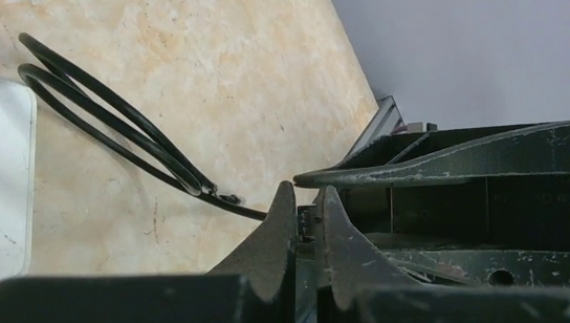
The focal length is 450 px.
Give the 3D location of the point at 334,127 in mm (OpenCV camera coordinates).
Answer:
(64, -44, 578)

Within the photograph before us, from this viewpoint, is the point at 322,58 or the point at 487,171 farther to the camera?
the point at 322,58

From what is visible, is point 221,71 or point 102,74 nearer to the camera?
point 102,74

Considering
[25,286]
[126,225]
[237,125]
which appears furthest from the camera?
[237,125]

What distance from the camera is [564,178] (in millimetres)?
173

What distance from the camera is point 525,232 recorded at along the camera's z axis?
18.2 cm

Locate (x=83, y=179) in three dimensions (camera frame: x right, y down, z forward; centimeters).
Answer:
(-12.2, 1.1, 28.3)

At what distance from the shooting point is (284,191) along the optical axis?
0.451 ft

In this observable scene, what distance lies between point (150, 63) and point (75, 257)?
6.08 inches

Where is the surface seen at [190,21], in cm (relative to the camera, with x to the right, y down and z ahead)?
(-8.4, -12.5, 40.1)

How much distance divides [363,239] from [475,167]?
0.094 m

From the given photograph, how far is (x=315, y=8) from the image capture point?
0.623m

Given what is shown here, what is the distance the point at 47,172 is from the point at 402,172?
204 mm

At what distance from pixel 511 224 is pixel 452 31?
1.882ft

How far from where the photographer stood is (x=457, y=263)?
16.6 centimetres

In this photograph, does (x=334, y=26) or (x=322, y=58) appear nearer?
(x=322, y=58)

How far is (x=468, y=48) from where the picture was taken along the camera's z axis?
685mm

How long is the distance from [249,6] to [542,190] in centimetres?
38.2

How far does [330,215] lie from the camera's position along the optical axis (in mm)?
113

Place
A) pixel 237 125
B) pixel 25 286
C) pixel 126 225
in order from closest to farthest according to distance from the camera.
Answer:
pixel 25 286
pixel 126 225
pixel 237 125

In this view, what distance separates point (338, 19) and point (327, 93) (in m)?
0.166

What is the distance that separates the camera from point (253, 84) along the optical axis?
45.3 cm

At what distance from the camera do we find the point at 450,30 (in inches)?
26.97
